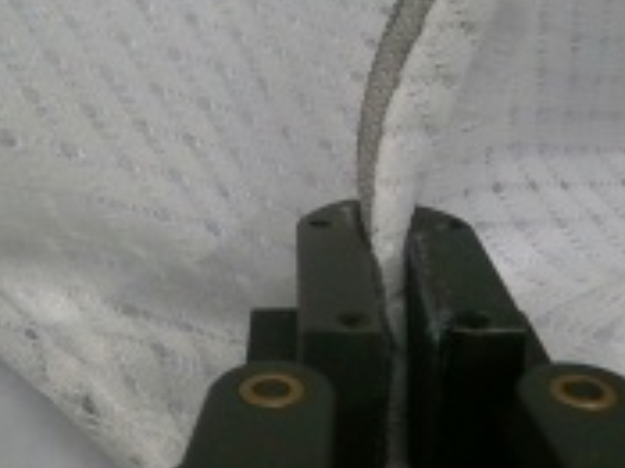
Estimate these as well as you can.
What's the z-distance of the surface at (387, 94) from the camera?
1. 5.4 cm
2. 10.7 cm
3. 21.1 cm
2. 10.7 cm
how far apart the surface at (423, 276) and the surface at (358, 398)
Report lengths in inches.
0.7 in.
